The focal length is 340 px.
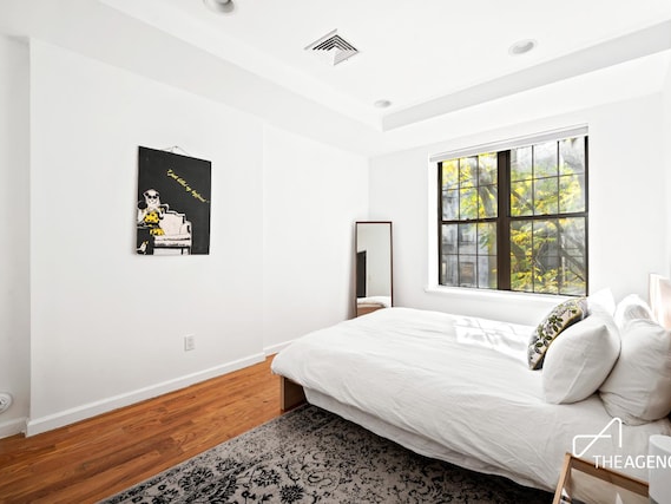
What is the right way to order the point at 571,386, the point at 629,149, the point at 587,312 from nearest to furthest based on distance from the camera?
the point at 571,386 < the point at 587,312 < the point at 629,149

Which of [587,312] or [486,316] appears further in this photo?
[486,316]

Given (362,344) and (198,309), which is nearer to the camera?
(362,344)

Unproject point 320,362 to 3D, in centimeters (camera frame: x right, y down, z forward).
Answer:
(-9, 67, 208)

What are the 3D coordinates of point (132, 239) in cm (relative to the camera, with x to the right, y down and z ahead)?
(-148, -9, 257)

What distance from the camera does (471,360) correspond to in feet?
6.25

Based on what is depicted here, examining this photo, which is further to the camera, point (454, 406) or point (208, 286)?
point (208, 286)

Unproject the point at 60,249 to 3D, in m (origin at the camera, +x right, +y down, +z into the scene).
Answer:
(-1.75, -0.01, 2.26)

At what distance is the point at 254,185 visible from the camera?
3.35m

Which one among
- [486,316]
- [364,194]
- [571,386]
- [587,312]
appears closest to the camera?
[571,386]

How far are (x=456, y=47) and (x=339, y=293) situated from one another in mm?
2851

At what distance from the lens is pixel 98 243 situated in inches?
95.1

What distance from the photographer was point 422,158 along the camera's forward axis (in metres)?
4.16

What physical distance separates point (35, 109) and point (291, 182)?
209 cm

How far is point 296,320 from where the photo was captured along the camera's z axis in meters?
3.85

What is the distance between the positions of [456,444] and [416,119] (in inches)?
113

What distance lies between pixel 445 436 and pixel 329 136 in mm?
3175

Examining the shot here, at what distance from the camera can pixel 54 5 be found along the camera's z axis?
1.88 meters

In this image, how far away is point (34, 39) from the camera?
215 cm

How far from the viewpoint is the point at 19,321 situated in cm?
218

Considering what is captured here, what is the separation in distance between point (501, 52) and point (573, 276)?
2.16 metres

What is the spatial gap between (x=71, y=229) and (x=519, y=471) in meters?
2.82

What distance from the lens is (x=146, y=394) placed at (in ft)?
8.65
